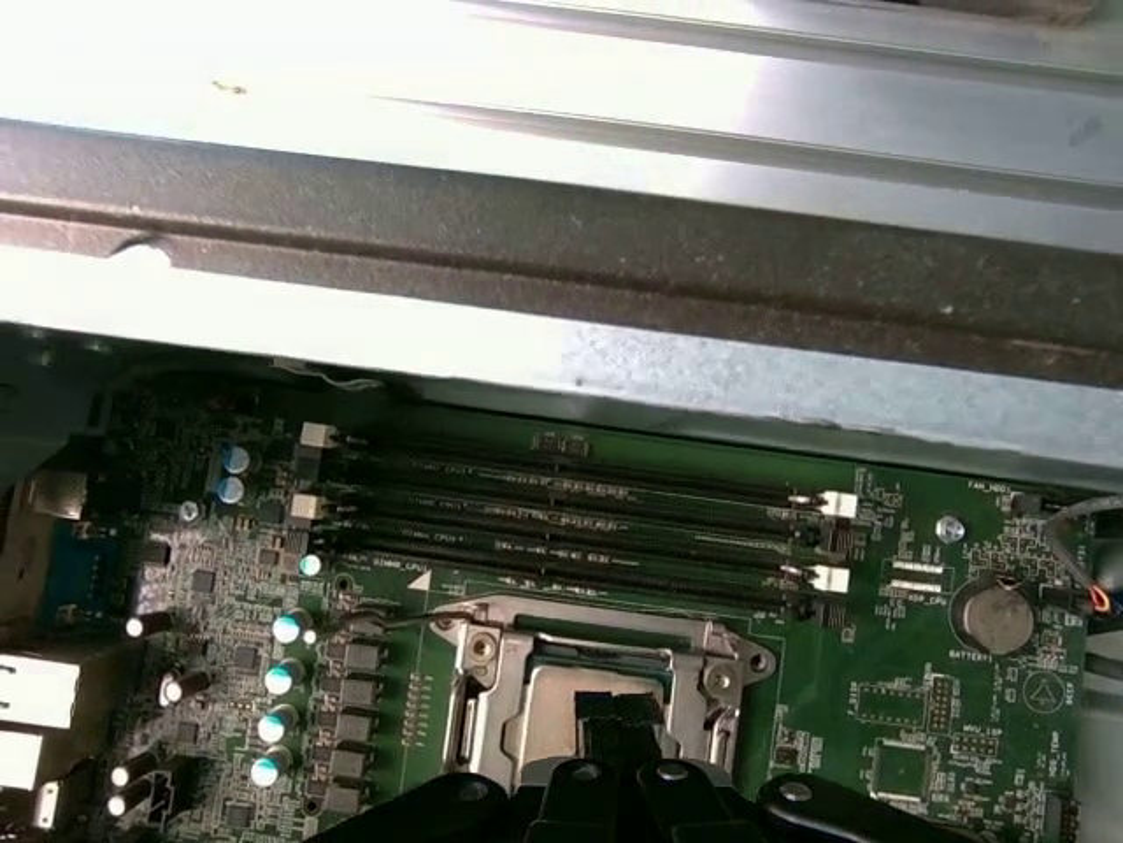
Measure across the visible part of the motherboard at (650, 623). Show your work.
Real size ~ 30.7 cm
Endpoints: (44, 605), (1085, 637)
Apparent size = sqrt((1085 - 44)**2 + (637 - 605)**2) = 1041 px
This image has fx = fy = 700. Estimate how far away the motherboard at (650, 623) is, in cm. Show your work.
Distance from the camera = focal length * real size / apparent size = 700 * 30.7 / 1041 = 20.6 cm
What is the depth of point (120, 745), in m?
0.207
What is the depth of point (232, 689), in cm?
20.8
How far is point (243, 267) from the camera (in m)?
0.063
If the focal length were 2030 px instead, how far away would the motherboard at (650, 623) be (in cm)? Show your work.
Distance from the camera = focal length * real size / apparent size = 2030 * 30.7 / 1041 = 59.9 cm
